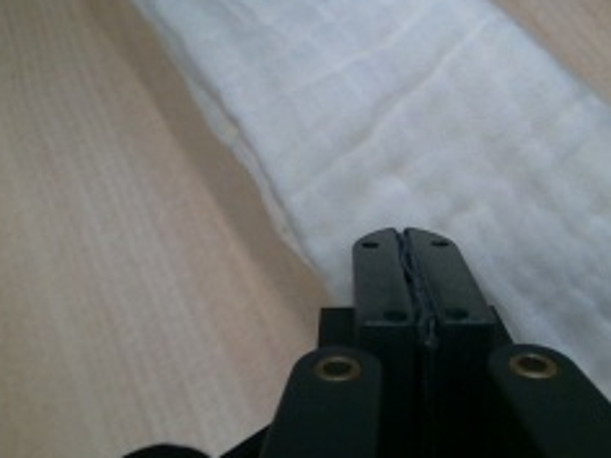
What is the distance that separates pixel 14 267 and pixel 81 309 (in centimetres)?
2.1

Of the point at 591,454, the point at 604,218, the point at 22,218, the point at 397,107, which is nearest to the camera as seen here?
the point at 591,454

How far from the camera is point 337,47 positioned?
0.438 feet

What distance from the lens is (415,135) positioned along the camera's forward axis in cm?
11.5

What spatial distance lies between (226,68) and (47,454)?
0.300ft

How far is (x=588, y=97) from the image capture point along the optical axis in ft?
0.373

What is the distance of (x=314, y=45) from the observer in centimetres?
13.5

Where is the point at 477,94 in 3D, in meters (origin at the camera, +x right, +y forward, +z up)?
(0.037, 0.117, 0.029)

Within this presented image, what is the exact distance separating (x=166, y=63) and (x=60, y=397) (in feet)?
0.279

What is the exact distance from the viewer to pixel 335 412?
2.40 inches

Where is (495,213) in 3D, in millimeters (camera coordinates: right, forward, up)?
(35, 100, 3)

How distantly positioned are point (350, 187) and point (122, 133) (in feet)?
0.219

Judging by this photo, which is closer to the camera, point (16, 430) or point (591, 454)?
point (591, 454)

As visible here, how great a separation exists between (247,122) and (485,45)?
56mm

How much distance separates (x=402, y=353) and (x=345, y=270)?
0.027 metres

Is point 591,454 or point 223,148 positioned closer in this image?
point 591,454

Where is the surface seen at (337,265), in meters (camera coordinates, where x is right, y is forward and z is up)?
(0.006, 0.099, -0.006)

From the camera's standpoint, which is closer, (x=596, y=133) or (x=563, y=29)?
(x=596, y=133)

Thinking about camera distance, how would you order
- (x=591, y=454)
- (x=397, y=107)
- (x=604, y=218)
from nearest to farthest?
(x=591, y=454) → (x=604, y=218) → (x=397, y=107)

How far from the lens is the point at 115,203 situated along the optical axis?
0.452 ft

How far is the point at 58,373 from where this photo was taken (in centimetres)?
12.3

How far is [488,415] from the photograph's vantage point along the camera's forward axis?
6.8 cm

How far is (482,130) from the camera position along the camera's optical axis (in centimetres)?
11.2
